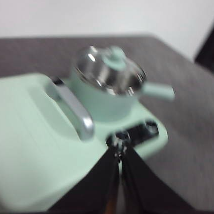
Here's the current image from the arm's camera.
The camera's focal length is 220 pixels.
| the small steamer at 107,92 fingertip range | 28.5cm |
